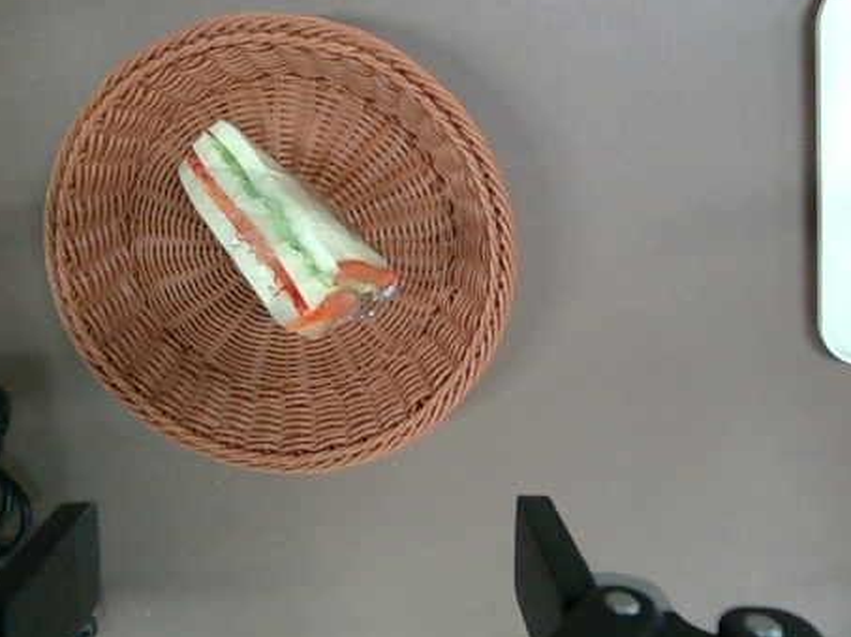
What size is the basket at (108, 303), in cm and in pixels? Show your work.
Actual span ≈ 29.0 cm
Opposite edges: (44, 242), (513, 242)
Apparent span = 513 - 44 = 469 px
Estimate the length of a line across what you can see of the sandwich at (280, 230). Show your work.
Actual span ≈ 5.9 cm
Opposite edges: (240, 271), (314, 197)
Apparent span = √((314 - 240)² + (271 - 197)²) = 105 px
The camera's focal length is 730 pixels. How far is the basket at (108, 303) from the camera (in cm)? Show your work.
Distance from the camera = focal length × actual span / apparent span = 730 × 29.0 / 469 = 45.1 cm
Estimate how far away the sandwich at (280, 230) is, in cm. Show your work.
Distance from the camera = focal length × actual span / apparent span = 730 × 5.9 / 105 = 41.0 cm
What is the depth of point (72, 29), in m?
0.472
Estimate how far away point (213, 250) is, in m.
0.486
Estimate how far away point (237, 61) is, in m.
0.439
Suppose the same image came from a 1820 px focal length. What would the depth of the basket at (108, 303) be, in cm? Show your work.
Distance from the camera = focal length × actual span / apparent span = 1820 × 29.0 / 469 = 112.5 cm
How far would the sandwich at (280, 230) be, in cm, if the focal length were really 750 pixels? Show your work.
Distance from the camera = focal length × actual span / apparent span = 750 × 5.9 / 105 = 42.1 cm
